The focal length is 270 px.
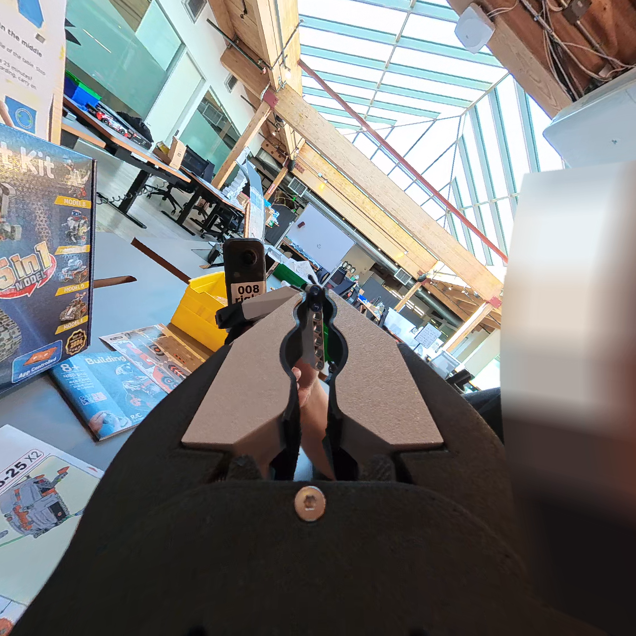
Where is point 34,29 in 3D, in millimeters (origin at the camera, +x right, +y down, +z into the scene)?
(-273, -278, 257)

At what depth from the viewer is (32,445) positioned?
0.798 ft

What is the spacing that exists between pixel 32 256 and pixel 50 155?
0.090 metres

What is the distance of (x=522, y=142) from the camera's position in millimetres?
4668

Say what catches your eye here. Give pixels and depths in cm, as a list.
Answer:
- beam (316, 339): 16.9 cm
- small dark blue pin (315, 299): 14.1 cm
- blue kit box (44, 258): 24.9 cm

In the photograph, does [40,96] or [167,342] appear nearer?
[40,96]

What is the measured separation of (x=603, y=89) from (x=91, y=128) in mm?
3154

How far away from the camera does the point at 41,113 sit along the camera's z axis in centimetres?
28.9

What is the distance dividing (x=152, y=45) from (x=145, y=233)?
3874 mm

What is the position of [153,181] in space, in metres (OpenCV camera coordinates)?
(-2.945, -2.441, 4.778)

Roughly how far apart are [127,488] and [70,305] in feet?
1.092

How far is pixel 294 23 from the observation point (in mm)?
4734

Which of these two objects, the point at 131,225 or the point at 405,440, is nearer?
the point at 405,440

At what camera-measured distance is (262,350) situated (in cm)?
9.3

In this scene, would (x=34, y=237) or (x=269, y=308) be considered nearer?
(x=269, y=308)

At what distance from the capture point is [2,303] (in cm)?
22.1

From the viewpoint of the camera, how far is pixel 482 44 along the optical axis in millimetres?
1852

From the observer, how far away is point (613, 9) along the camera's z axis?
5.622 ft
